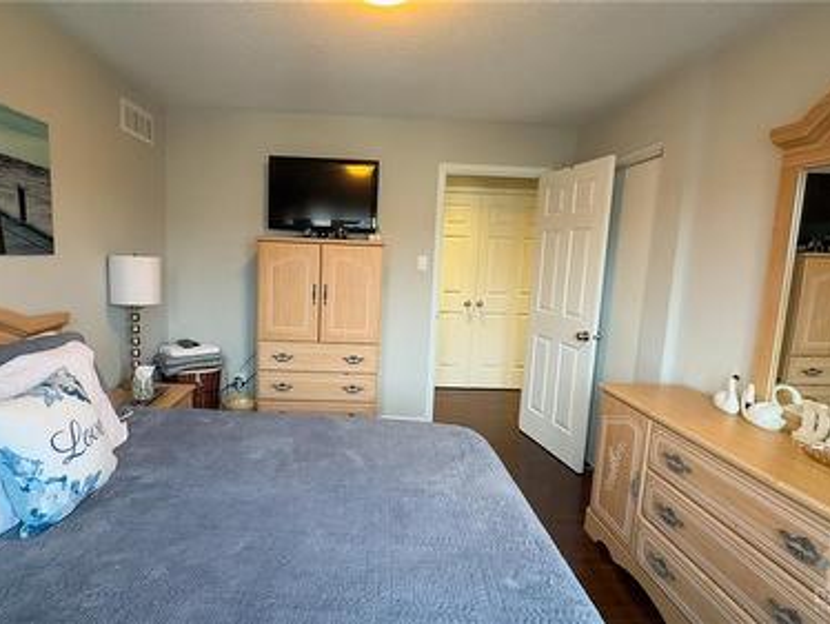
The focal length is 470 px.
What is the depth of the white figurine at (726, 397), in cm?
191.7
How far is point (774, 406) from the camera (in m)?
1.762
